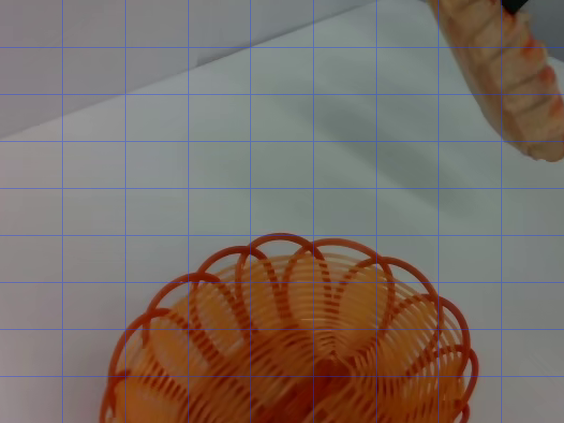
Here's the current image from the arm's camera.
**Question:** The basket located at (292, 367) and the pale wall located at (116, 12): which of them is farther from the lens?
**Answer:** the pale wall

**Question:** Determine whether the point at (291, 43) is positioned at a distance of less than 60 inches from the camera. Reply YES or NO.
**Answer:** YES

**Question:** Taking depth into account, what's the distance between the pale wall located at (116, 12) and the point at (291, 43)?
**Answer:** 9.0 inches

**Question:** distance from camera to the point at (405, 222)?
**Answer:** 17.2 inches

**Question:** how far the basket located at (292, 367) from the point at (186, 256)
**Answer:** 3.7 inches

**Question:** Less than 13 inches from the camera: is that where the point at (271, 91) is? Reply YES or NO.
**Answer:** NO

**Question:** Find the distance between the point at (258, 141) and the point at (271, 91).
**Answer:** 3.2 inches

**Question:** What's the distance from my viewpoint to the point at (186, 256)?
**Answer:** 14.5 inches

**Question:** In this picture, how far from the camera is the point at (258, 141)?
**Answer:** 18.8 inches

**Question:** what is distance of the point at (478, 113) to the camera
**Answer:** 23.3 inches

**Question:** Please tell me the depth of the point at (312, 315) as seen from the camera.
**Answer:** 13.1 inches

